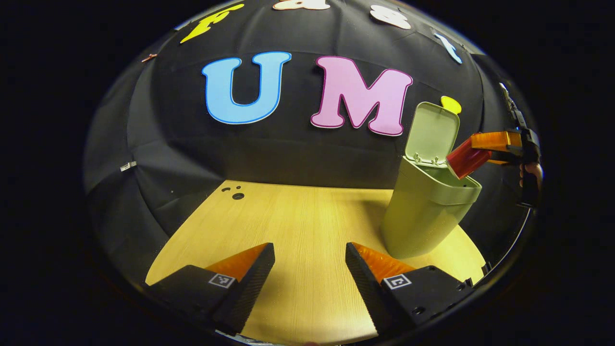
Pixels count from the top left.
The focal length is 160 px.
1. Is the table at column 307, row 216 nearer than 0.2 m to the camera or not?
No
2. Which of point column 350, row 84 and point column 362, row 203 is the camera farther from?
Point column 362, row 203
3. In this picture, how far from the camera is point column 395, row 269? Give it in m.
0.082 m
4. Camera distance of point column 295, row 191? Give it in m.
0.663 m
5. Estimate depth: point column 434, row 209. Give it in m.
0.228 m
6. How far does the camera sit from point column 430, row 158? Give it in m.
0.358 m
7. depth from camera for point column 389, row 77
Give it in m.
0.367 m
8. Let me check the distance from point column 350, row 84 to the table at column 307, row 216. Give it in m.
0.521 m
